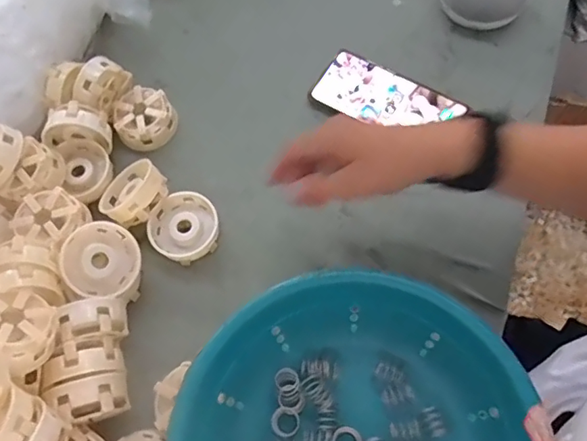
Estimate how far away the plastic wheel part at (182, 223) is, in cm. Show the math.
Edge pixels: (183, 191), (184, 265)
Actual span ≈ 7.5 cm
Span in the image = √((184 − 183)² + (265 − 191)²) = 74 px
Focal length ≈ 510 px
Depth = focal length × actual span ÷ span in the image = 510 × 7.5 ÷ 74 = 51.7 cm
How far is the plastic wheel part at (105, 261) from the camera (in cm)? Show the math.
Edge pixels: (58, 261), (141, 261)
Actual span ≈ 7.6 cm
Span in the image = 141 − 58 = 83 px
Depth = focal length × actual span ÷ span in the image = 510 × 7.6 ÷ 83 = 46.7 cm
